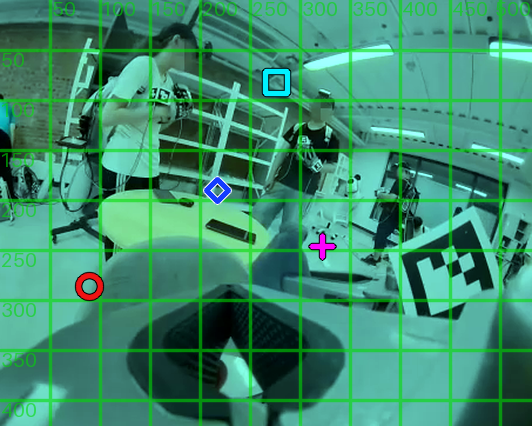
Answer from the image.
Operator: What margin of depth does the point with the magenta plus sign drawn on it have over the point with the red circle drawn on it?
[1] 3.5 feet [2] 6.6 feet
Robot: 2
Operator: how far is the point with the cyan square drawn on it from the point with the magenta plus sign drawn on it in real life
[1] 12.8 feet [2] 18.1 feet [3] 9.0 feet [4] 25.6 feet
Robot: 3
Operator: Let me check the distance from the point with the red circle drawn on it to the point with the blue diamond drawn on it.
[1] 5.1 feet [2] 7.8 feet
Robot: 2
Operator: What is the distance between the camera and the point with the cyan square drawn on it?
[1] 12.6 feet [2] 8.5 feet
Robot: 2
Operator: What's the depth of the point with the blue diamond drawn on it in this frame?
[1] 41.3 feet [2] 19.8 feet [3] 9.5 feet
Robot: 3
